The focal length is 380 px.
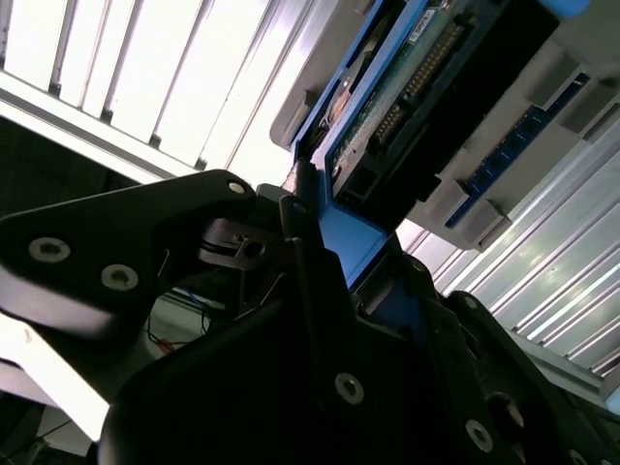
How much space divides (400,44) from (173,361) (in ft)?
0.410

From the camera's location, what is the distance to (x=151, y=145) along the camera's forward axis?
311 millimetres

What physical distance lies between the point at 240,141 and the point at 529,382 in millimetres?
261

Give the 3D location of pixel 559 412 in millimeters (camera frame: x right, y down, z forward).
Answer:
(59, 43, 89)

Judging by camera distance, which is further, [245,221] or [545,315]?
[545,315]

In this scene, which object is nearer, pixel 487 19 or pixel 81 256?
pixel 81 256

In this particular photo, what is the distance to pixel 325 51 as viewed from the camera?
263 millimetres

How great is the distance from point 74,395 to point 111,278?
0.020 m

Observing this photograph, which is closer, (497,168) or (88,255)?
(88,255)

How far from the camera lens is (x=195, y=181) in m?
0.102

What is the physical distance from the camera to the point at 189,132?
303 mm

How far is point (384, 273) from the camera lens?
13.0cm

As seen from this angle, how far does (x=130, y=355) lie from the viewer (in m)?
0.069

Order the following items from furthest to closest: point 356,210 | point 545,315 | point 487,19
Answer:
point 545,315, point 356,210, point 487,19

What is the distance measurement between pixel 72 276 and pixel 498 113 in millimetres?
296

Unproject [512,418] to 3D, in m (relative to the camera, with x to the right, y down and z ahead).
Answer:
(0.050, 0.046, 0.093)

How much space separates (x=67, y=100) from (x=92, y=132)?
28mm

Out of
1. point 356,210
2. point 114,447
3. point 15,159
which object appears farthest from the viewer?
point 15,159

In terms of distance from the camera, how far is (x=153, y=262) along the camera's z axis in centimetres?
7.5

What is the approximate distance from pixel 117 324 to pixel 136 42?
268mm

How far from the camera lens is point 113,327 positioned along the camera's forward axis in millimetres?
65

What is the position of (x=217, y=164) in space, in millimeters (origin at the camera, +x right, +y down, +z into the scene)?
(-75, -54, 316)

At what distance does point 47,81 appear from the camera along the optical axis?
0.284 m
